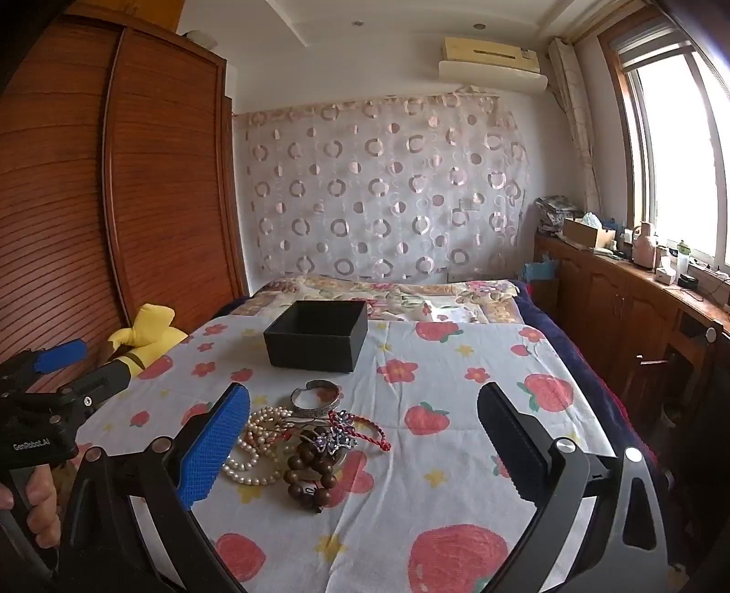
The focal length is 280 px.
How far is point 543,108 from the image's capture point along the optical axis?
151.5 centimetres

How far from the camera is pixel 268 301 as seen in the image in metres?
1.31

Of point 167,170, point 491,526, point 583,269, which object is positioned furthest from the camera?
point 583,269

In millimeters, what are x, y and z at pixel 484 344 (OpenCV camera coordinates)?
(194, 59, 422)

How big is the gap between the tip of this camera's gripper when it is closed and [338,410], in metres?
0.20

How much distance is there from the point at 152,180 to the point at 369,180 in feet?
5.17

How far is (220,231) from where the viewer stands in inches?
49.56

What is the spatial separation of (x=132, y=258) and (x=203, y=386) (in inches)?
29.34

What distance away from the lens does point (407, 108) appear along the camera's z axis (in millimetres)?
1732

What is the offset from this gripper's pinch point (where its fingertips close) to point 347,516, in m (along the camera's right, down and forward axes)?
(-0.014, 0.135, 0.056)

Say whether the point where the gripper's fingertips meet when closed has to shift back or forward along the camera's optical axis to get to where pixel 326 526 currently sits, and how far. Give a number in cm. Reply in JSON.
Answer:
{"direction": "forward", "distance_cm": 4.5}

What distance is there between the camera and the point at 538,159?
1.70 metres

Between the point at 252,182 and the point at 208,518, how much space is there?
2439mm

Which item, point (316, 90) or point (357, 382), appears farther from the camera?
point (316, 90)

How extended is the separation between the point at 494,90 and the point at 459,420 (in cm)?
242.7

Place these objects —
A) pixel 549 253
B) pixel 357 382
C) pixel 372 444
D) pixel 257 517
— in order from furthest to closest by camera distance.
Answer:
pixel 549 253
pixel 357 382
pixel 372 444
pixel 257 517

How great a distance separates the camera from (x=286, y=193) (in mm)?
2112

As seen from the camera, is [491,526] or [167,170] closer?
[491,526]

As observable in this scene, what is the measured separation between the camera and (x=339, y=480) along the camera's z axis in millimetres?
220

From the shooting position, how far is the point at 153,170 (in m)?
0.76

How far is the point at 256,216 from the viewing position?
87.06 inches

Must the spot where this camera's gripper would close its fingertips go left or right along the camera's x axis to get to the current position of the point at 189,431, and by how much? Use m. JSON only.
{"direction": "left", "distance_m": 0.055}

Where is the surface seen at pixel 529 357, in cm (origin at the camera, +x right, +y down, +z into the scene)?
(25.3, 7.6, 37.1)

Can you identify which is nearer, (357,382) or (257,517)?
(257,517)

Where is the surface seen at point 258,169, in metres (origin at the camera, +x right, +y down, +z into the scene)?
(-0.894, -1.171, 2.048)

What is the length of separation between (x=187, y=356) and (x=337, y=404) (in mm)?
311

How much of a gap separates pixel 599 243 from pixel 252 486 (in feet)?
6.21
